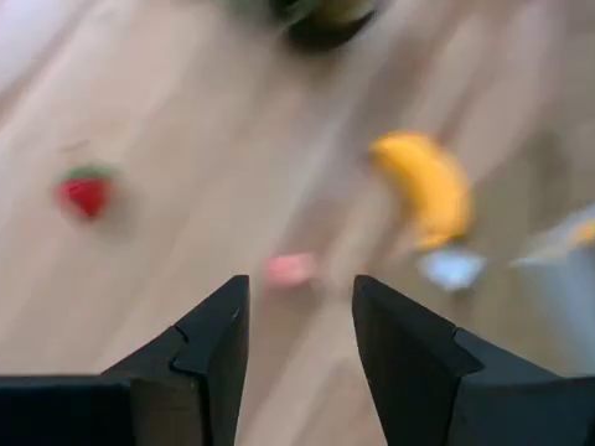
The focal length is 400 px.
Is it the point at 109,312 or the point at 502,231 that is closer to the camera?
the point at 109,312

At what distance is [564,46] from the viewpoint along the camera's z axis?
38.3 centimetres

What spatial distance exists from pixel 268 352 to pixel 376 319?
0.225 meters

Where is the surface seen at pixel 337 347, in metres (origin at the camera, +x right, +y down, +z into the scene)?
(0.030, 0.095, 0.307)

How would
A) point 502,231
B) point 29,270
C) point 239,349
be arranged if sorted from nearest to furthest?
point 239,349, point 29,270, point 502,231

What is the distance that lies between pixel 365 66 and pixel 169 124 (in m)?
0.171

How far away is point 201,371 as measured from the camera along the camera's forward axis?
58mm

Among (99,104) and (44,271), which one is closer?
(44,271)

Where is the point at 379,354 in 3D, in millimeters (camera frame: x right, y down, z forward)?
(18, 28, 87)

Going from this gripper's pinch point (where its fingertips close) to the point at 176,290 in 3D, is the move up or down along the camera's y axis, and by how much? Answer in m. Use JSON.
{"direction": "down", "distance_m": 0.030}

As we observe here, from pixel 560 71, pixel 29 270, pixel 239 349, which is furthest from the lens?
pixel 560 71

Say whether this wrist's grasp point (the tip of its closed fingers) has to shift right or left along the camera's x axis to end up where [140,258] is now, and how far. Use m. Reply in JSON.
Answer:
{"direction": "left", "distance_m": 0.120}

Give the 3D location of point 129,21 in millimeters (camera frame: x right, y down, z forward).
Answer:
(-137, -164, 317)

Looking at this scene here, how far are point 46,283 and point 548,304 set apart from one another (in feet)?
1.280

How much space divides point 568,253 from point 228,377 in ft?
1.189

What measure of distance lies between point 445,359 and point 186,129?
288 millimetres

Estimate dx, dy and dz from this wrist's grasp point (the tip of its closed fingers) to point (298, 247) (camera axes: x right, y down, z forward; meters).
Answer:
(-0.003, -0.001, 0.203)

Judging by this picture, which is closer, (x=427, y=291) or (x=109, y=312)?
(x=109, y=312)

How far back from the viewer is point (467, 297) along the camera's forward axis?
327 millimetres

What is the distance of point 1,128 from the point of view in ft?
0.943

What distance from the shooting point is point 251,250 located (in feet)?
1.004

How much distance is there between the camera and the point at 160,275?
0.291m

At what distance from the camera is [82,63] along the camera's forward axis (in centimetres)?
30.5

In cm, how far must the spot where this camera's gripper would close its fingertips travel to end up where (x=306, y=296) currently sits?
20.2

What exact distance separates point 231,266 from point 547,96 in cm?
31.8

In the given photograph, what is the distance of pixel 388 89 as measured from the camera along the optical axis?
346 mm

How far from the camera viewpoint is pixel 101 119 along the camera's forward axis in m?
0.302
